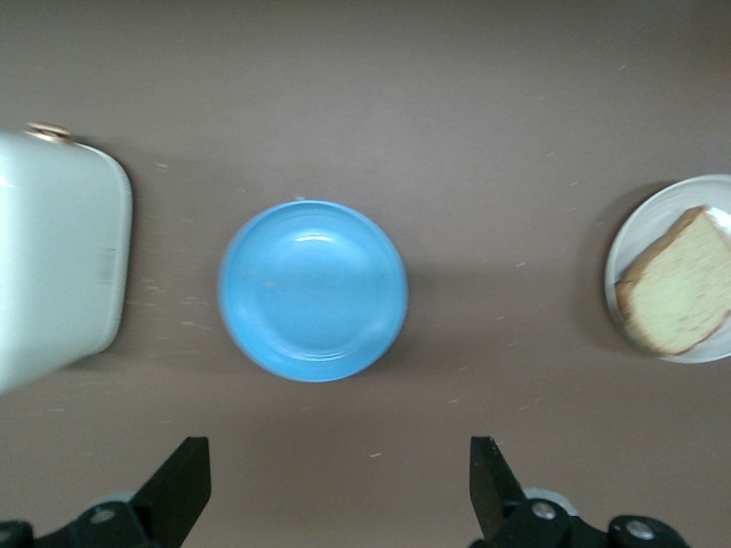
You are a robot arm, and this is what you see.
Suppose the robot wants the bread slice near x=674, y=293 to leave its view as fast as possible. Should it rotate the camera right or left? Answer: left
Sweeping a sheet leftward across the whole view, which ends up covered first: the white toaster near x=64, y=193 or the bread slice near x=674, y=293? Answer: the bread slice
